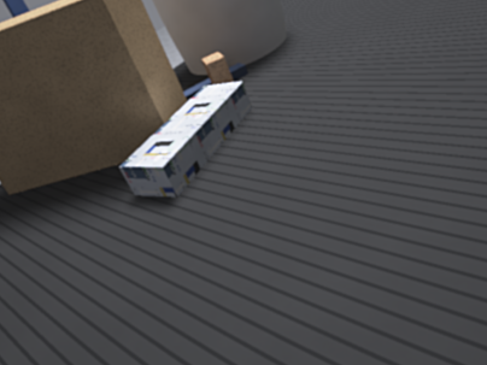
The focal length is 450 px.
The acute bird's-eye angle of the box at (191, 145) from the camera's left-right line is 62 deg.
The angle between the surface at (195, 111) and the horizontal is 0 deg.
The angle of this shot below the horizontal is 32 deg.
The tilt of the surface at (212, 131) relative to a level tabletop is 90 deg.
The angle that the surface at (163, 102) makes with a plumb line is 0 deg.
